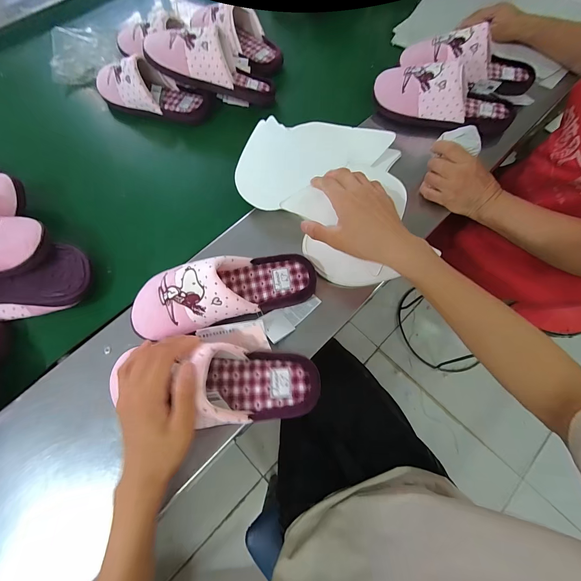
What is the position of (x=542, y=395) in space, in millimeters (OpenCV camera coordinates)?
(278, 115, 314)

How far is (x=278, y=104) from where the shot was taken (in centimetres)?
59.4

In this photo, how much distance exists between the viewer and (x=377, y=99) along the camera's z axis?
53.3 cm

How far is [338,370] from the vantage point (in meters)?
0.513

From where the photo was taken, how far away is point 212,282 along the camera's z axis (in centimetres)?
34.4

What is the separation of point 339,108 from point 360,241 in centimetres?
38.2

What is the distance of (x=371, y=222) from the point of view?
0.333 meters

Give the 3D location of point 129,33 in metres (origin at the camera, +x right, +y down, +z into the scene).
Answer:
(-0.335, -0.535, 0.594)

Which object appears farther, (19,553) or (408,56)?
(408,56)

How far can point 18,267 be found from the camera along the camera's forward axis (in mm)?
394

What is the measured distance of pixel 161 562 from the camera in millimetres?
843

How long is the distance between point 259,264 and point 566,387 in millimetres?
384

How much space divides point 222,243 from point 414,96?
424mm

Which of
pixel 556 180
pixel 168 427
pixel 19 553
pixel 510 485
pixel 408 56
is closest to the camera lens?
pixel 168 427

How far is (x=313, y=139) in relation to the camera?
49.5 centimetres

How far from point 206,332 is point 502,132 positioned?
61.9cm

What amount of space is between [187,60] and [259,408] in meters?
0.602

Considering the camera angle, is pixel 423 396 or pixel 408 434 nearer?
pixel 408 434

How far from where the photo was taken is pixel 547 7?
0.644 metres

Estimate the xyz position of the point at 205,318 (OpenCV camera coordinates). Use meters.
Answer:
(-0.109, 0.036, 0.365)

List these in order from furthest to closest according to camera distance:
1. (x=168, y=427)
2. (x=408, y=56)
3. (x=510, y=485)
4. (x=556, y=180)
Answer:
(x=510, y=485) > (x=408, y=56) > (x=556, y=180) > (x=168, y=427)

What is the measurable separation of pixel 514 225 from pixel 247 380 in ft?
1.414

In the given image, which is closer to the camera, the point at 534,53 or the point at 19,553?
the point at 19,553
